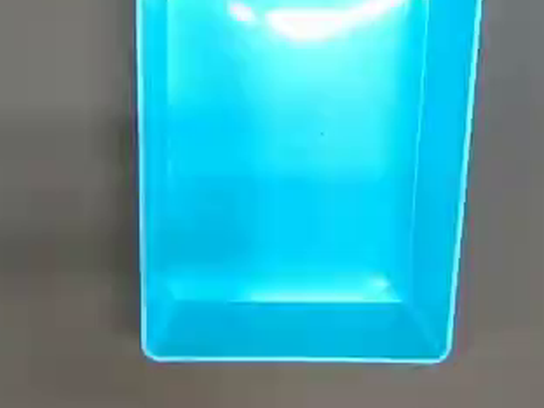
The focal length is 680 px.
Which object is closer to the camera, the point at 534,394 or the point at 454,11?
the point at 454,11

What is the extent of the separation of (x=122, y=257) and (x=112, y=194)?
58mm

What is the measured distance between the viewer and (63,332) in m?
0.620

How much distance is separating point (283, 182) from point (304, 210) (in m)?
0.032

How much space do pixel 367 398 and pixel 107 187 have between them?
0.314 meters

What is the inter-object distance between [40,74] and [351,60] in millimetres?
264

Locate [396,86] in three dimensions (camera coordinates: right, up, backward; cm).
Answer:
(10.6, 10.1, -58.0)

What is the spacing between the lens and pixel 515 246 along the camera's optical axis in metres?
0.620

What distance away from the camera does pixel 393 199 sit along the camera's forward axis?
0.603 meters

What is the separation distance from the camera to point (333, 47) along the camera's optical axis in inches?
22.46

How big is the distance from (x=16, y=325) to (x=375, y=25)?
41.9 cm

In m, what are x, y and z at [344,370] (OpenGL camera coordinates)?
(0.068, -0.157, -0.641)

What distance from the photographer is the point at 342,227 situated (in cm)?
60.7

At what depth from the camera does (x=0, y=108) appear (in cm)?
57.0

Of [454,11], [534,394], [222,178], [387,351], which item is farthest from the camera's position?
[534,394]

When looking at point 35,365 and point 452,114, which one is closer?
point 452,114

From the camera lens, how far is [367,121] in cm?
58.6

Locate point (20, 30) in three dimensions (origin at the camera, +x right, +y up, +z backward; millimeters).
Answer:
(-211, 146, -556)

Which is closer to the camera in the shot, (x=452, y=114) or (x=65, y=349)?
(x=452, y=114)

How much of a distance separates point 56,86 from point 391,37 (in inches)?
11.30

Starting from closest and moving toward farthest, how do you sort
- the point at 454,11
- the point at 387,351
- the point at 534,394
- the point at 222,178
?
the point at 454,11, the point at 387,351, the point at 222,178, the point at 534,394

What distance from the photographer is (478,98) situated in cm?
58.7

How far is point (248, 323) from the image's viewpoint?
0.583 m
